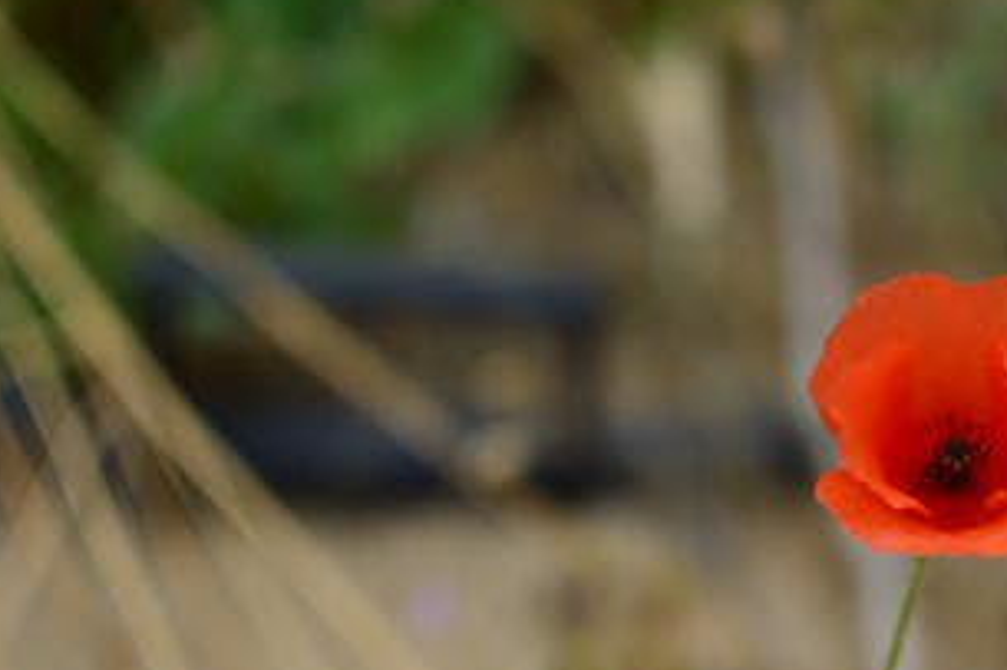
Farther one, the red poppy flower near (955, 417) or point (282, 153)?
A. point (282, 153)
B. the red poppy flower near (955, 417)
A.
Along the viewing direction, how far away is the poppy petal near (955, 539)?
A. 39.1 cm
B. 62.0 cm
A.
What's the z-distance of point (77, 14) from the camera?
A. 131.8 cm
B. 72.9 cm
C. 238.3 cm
B.
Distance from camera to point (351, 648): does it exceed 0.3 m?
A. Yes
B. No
A.
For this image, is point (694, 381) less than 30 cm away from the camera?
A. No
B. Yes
A.
